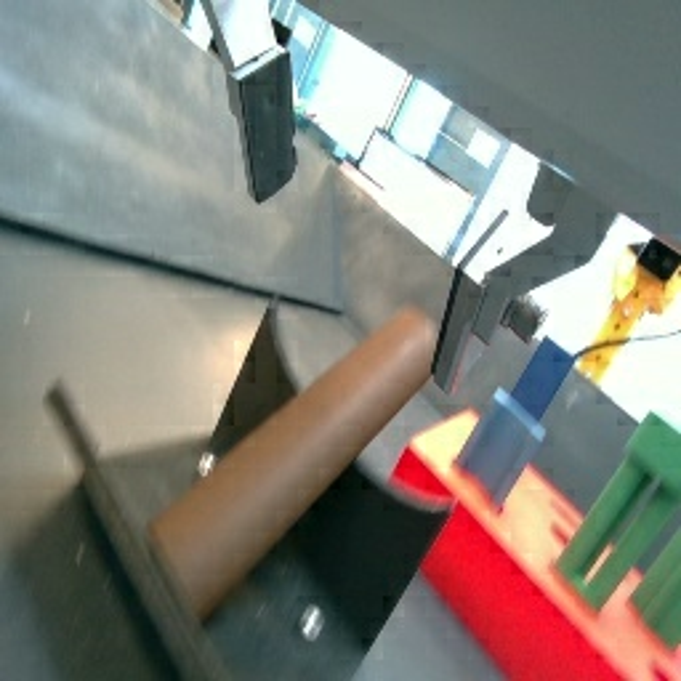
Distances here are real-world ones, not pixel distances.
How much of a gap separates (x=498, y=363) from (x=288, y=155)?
1.576 feet

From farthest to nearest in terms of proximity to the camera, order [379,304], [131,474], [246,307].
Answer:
[379,304] → [246,307] → [131,474]

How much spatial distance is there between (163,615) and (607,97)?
134mm

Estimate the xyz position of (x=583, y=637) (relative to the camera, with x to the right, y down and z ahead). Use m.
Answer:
(0.144, 0.128, 0.235)

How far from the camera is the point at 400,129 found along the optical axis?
141.46 inches

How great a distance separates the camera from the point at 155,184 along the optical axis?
1.227ft

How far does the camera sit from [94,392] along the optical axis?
215 mm

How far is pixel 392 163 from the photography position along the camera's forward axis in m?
2.35

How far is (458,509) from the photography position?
0.27m

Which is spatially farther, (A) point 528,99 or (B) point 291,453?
(B) point 291,453

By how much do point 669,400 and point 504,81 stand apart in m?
2.73

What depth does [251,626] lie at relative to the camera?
16.5 centimetres

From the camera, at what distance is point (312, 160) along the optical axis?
0.65 m

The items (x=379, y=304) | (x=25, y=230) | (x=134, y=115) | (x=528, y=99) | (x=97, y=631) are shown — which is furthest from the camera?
(x=379, y=304)

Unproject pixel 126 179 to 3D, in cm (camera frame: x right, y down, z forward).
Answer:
(-17.4, -10.2, 34.8)

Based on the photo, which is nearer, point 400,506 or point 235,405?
point 400,506

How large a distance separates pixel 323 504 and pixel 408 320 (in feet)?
0.27

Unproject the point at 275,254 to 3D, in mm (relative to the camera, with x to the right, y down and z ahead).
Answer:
(-73, -82, 526)

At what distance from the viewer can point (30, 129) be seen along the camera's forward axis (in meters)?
0.29

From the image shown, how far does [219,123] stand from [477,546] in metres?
0.41

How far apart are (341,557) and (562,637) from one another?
146 millimetres

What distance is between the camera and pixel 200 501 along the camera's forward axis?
0.15 metres

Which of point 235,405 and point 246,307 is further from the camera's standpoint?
point 246,307
